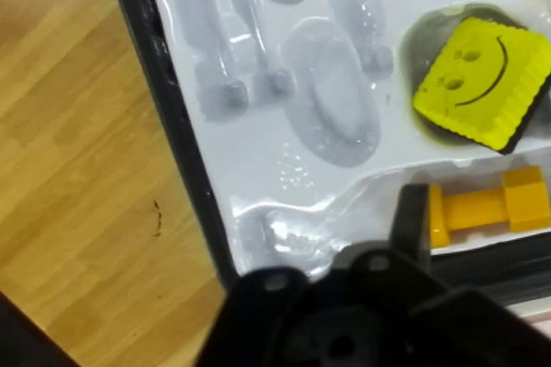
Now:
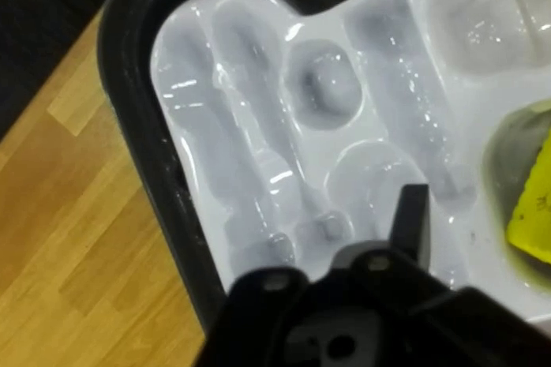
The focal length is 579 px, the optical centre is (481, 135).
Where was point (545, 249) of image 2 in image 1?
[437, 112]
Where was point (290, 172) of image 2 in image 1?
[250, 34]
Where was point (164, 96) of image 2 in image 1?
out of view
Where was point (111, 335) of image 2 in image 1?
[49, 165]
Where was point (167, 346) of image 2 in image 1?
[104, 181]
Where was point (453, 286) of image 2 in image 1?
[369, 133]
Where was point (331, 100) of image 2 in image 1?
out of view
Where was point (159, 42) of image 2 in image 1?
out of view
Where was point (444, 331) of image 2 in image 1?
on the gripper
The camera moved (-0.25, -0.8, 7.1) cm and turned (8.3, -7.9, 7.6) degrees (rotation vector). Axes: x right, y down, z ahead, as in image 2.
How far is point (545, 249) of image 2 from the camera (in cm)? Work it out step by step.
Match in image 1: (437, 112)
Lens distortion: small
Corrected for the turn = (437, 112) rotated by (-8.3, 7.9, -7.6) degrees = (520, 197)
Shift in y = 197 - 249 = -52 px
Pixels from centre = 197 - 135 = 62 px
Depth = (focal length * move down - pixels from centre * move ahead) / shift = (579 * (-0.8) - 62 * 7.1) / (-52) = (-463.2 - 440.2) / (-52) = -903.4 / (-52) = 17.4 cm
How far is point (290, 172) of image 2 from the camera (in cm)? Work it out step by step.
Match in image 1: (250, 34)
Lens distortion: small
Corrected for the turn = (250, 34) rotated by (-8.3, 7.9, -7.6) degrees = (335, 146)
Shift in x = 335 - 290 = 45 px
Pixels from centre = 335 - 481 = -146 px
Depth = (focal length * move right - pixels from centre * move ahead) / shift = (579 * (-0.25) - (-146) * 7.1) / 45 = (-144.75 - (-1036.6)) / 45 = 891.85 / 45 = 19.8 cm
